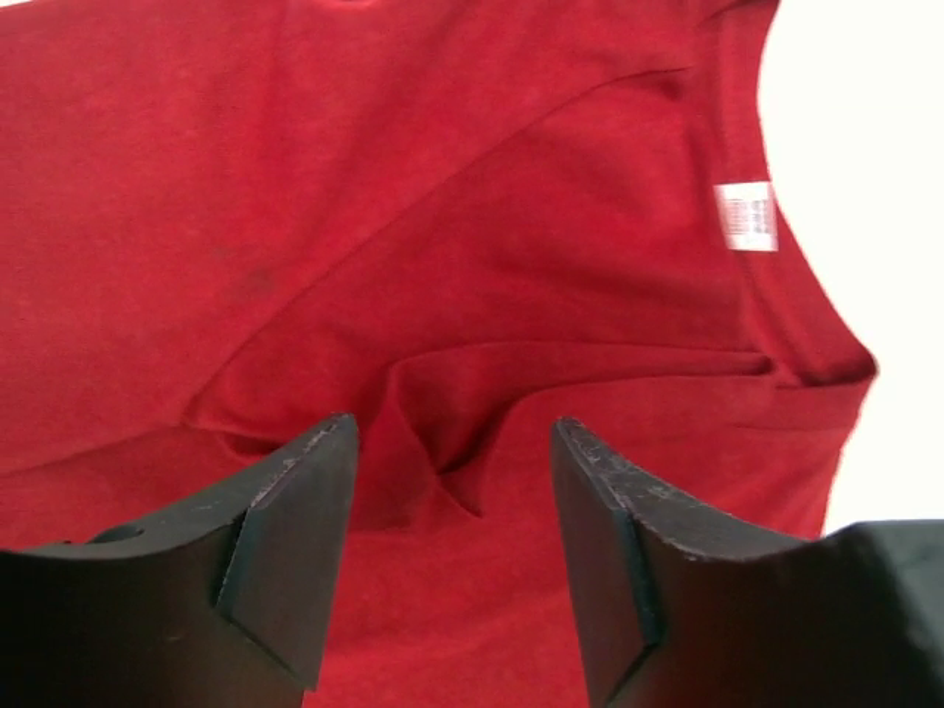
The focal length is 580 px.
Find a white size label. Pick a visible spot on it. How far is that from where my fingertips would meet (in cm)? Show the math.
Where the fingertips would meet: at (453, 425), depth ≈ 14.9 cm
White size label: at (745, 217), depth ≈ 22.4 cm
Forward = object depth - fingertip depth = 22.4 - 14.9 = 7.5 cm
Right of the fingertips ≈ 11.1 cm
Down from the fingertips ≈ -7.3 cm
Straight-line distance = √(forward² + right² + down²) = √(7.5² + 11.1² + (-7.3)²) = 15.3 cm
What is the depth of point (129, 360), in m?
0.185
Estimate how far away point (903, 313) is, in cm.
25.2
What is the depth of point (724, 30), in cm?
21.4
